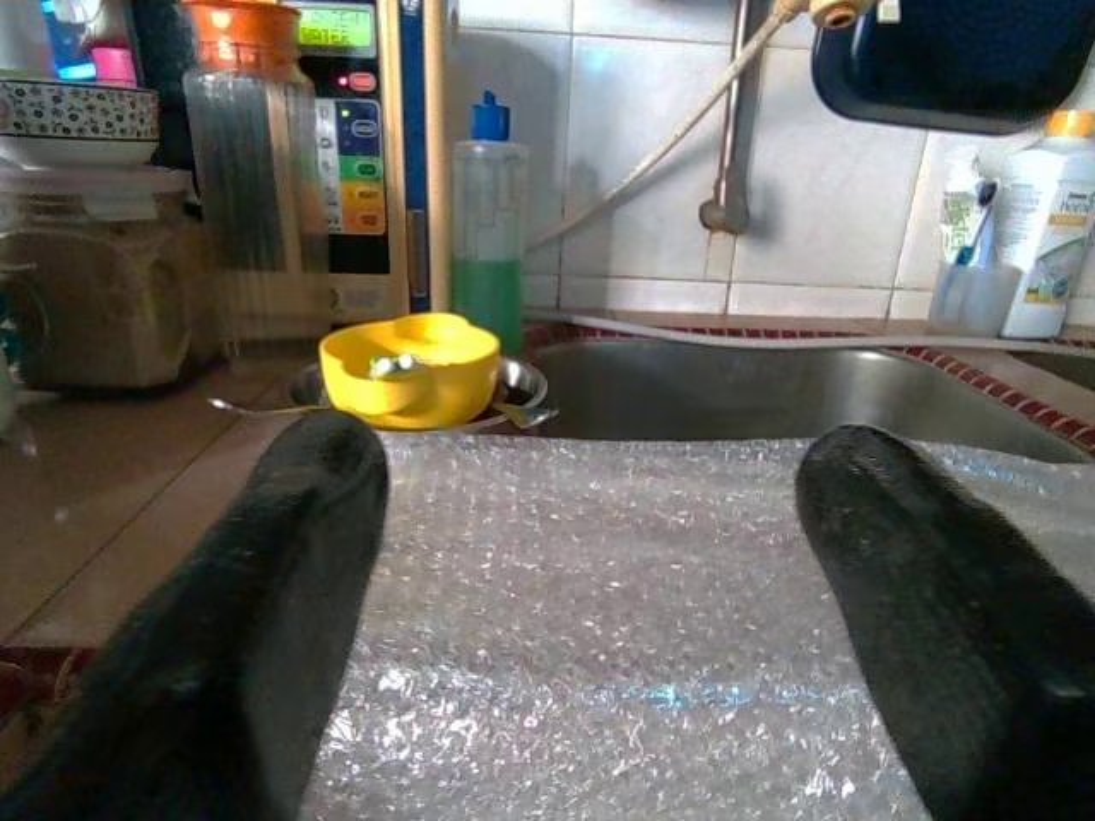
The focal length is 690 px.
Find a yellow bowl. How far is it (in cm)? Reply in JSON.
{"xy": [447, 392], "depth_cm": 38.5}
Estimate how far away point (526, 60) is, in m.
0.680
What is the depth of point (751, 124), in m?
0.712
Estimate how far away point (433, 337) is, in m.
0.479
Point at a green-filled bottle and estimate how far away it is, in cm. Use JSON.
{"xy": [488, 163], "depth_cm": 53.3}
